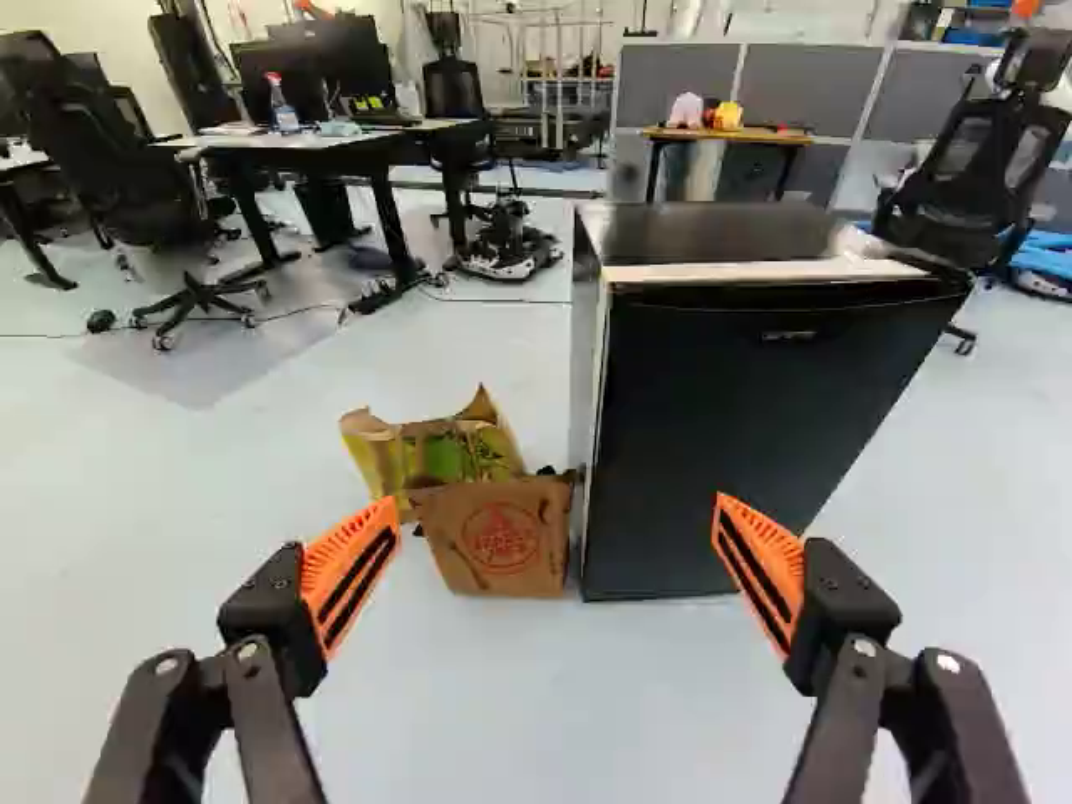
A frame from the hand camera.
(1) Looking at the picture, what's the actual width of the brown box? Tell me briefly.
Solution: Best guess: 325 millimeters.
(2) What's the camera depth reading for the fridge? Tell me briefly.
Solution: Approximately 625 millimeters.
